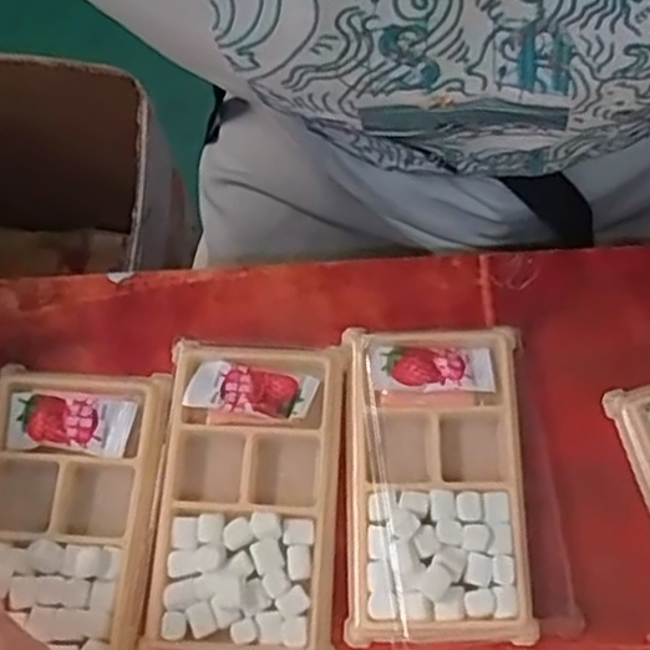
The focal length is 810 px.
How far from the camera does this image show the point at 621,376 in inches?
14.82

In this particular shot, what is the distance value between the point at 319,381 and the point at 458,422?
0.221 ft

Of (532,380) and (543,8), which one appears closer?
(543,8)

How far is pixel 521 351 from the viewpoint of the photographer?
38.1cm

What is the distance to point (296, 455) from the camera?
0.373m

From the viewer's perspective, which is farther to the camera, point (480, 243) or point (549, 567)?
point (480, 243)

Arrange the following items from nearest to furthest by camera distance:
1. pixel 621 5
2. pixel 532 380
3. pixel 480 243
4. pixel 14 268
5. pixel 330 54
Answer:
pixel 621 5 → pixel 330 54 → pixel 532 380 → pixel 480 243 → pixel 14 268

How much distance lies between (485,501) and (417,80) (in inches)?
7.06

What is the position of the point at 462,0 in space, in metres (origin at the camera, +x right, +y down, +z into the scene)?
(0.049, -0.115, 0.287)

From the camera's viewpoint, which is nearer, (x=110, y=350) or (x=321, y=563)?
(x=321, y=563)

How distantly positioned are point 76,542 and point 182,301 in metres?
0.119

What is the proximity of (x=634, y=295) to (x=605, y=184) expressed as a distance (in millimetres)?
84

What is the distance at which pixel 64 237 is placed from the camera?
1025 millimetres

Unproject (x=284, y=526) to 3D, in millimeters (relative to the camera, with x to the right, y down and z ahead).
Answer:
(-17, 87, 354)

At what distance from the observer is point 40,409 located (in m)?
0.372

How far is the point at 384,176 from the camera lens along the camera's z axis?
0.456 meters

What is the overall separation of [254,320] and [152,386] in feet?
0.186

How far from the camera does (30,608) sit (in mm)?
347

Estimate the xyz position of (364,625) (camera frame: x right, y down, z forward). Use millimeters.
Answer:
(16, 125, 339)

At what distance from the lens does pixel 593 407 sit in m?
0.375

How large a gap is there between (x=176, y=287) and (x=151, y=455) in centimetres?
8.4

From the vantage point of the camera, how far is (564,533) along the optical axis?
35.5 centimetres

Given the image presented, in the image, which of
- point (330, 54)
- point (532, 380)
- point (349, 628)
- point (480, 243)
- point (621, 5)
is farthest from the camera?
point (480, 243)
